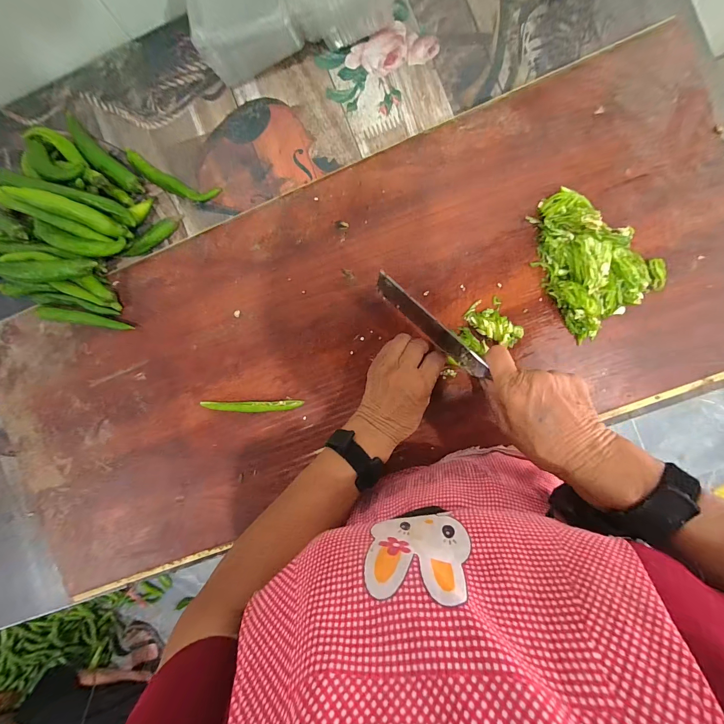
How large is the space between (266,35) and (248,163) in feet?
0.432

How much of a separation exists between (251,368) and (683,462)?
1583mm

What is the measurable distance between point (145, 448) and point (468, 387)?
433 millimetres

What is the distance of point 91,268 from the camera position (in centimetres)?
39.8

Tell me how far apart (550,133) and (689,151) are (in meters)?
0.155

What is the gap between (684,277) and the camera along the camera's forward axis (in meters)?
0.374

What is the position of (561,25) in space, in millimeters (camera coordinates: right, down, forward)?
(242, -407, 386)

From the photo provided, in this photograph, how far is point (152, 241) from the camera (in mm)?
434

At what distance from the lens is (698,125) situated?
364mm

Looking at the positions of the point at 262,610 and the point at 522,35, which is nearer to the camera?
the point at 262,610

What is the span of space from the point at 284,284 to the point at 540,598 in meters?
0.382

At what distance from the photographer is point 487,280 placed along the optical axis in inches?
15.23

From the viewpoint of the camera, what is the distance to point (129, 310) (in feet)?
1.449

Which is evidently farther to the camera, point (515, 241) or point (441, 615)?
point (515, 241)

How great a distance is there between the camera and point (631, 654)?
0.448 feet

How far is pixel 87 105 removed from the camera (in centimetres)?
45.0

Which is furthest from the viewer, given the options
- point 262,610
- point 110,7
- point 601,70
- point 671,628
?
point 110,7

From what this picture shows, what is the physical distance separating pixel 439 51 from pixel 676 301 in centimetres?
42.0

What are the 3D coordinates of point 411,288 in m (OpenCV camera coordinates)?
(0.062, -0.091, 0.396)

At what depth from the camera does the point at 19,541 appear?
18.41 inches

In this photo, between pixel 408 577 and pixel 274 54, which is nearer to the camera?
pixel 408 577

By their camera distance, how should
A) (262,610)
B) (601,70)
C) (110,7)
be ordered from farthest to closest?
(110,7)
(601,70)
(262,610)

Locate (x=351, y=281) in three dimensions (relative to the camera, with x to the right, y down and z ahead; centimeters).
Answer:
(-1.3, -10.2, 40.2)
